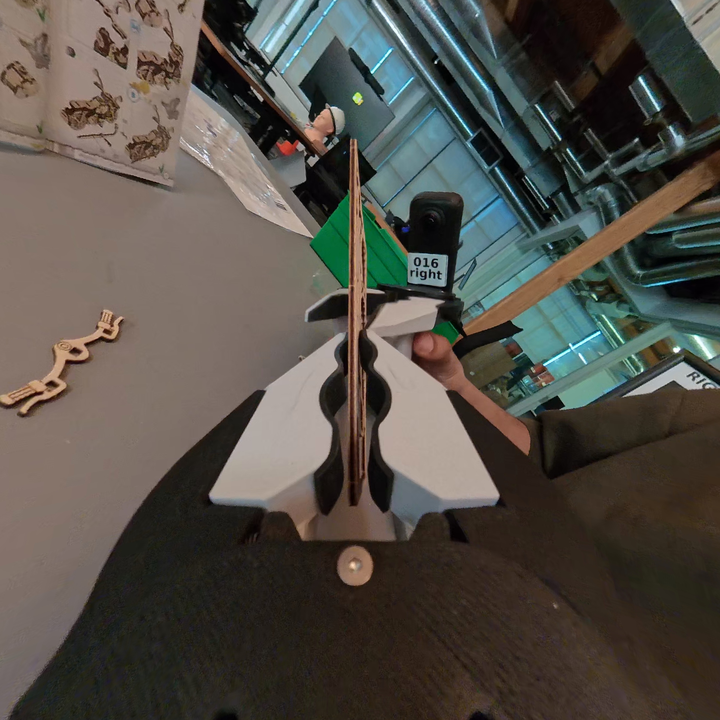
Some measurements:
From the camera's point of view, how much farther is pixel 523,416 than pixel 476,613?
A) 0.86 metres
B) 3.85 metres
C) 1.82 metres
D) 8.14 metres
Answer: B
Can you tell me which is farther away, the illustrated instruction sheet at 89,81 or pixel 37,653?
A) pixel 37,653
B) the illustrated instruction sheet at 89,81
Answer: B
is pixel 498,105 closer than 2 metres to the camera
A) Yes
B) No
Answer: B
